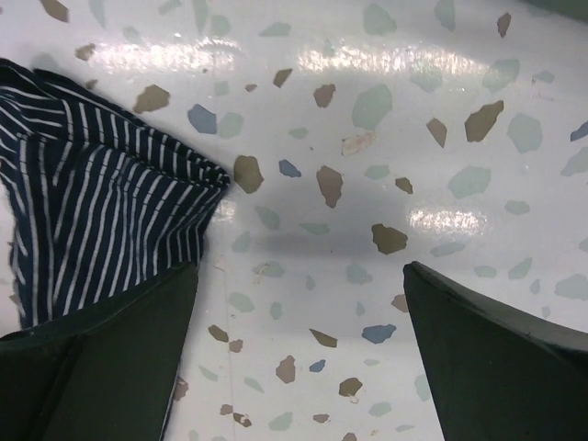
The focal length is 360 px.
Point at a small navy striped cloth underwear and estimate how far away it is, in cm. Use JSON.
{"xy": [113, 199], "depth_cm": 18.1}
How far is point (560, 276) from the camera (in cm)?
18.3
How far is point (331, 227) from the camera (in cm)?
18.4
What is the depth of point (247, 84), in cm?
16.4
